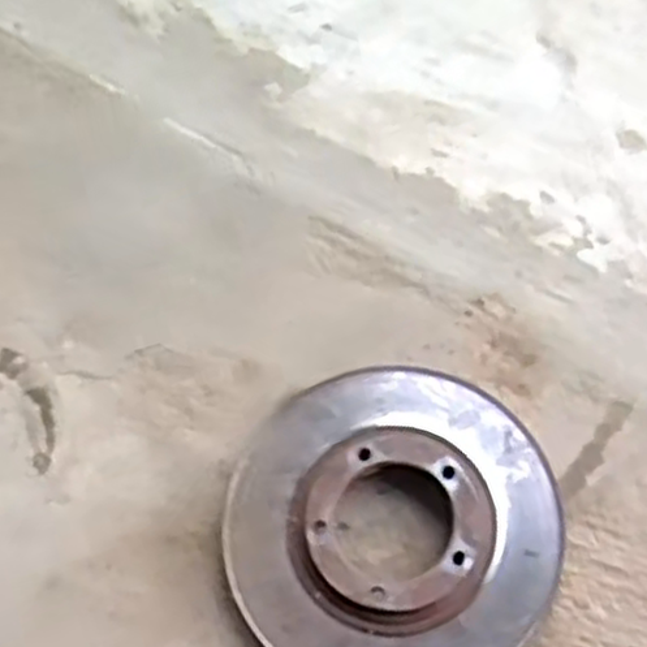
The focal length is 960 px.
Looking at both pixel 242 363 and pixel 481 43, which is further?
pixel 481 43

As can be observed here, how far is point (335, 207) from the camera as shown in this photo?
0.843 metres

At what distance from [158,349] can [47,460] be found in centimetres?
12.4

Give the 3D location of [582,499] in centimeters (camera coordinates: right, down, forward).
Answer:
(19.9, 13.5, 72.4)

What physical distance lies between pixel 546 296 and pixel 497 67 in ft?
0.861

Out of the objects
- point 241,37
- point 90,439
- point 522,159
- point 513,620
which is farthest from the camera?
point 241,37

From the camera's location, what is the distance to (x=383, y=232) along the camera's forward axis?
0.830m

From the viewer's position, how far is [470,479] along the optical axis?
708mm

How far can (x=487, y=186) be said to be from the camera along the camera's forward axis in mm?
860

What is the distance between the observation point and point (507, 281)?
2.687 ft

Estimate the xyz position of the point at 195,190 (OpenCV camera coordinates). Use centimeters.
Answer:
(-11.1, -11.5, 85.9)

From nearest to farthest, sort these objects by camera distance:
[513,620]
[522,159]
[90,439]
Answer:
[513,620] → [90,439] → [522,159]

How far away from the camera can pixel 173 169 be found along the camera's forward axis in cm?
86.9

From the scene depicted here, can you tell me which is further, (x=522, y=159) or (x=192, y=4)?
(x=192, y=4)

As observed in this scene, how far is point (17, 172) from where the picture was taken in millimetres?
881

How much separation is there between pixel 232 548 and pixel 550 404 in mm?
274

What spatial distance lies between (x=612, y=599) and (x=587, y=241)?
31.1cm

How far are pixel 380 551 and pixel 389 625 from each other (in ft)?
0.214

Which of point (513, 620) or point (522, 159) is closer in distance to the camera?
point (513, 620)

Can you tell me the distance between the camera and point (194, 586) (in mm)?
722

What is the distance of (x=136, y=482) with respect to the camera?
0.760m

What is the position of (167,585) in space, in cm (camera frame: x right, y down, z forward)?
(-11.7, 19.7, 72.5)

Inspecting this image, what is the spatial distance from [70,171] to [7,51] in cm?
15.4
